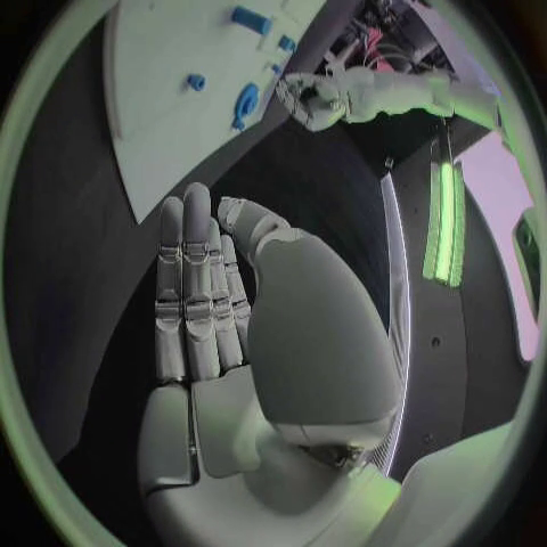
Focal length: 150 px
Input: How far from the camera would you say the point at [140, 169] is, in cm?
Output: approx. 12.0 centimeters
